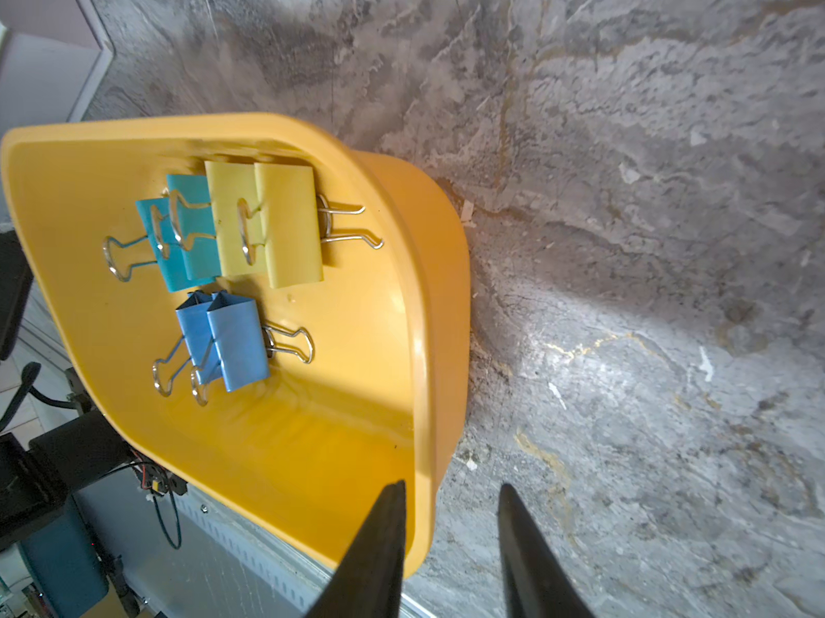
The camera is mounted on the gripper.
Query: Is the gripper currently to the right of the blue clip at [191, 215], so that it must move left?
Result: Yes.
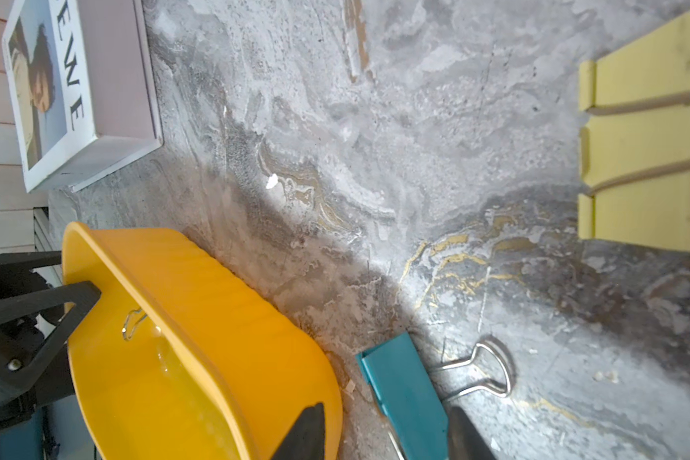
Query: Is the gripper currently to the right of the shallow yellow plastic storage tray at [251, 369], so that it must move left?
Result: Yes.
